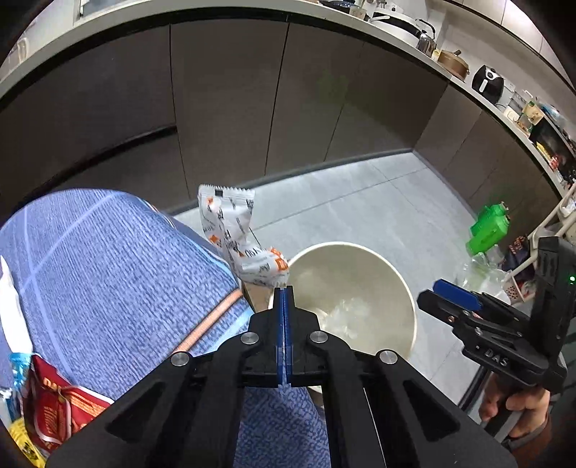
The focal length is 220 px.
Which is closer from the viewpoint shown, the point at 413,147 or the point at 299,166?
the point at 299,166

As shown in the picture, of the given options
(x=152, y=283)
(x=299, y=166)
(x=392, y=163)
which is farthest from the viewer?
(x=392, y=163)

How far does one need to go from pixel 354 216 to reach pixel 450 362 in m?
0.82

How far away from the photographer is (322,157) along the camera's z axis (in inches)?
40.68

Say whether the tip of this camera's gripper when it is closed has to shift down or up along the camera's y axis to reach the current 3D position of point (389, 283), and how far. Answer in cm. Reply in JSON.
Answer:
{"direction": "down", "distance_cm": 2.4}

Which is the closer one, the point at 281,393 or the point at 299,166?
the point at 281,393

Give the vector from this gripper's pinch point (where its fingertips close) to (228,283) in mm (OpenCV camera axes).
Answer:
(-34, -8, 7)

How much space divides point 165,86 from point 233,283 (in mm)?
577

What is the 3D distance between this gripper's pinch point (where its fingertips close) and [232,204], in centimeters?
7.2

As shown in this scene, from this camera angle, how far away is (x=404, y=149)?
138.4 cm

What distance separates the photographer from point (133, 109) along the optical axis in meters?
0.41

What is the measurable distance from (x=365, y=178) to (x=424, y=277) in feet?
2.06

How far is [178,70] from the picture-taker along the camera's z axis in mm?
390

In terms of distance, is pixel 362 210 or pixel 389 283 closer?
pixel 389 283

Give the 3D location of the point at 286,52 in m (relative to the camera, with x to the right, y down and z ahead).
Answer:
(0.012, -0.574, 0.486)

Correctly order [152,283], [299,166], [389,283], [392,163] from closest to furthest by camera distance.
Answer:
[152,283] → [389,283] → [299,166] → [392,163]

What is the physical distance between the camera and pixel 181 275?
13.1cm

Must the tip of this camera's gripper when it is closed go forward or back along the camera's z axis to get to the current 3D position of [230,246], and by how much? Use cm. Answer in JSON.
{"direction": "forward", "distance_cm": 3.4}

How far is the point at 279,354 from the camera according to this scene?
0.07 meters

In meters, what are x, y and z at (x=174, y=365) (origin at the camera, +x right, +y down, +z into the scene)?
(-0.037, 0.042, 0.060)

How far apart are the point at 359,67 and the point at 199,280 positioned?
941 millimetres

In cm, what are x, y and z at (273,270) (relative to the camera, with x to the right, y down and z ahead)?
(-0.8, 2.6, 20.0)

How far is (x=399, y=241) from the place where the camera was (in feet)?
3.08

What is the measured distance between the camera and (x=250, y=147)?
2.489 ft

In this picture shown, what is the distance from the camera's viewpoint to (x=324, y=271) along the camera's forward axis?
1.072 feet

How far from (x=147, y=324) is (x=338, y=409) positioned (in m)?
0.12

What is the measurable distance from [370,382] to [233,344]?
0.05 meters
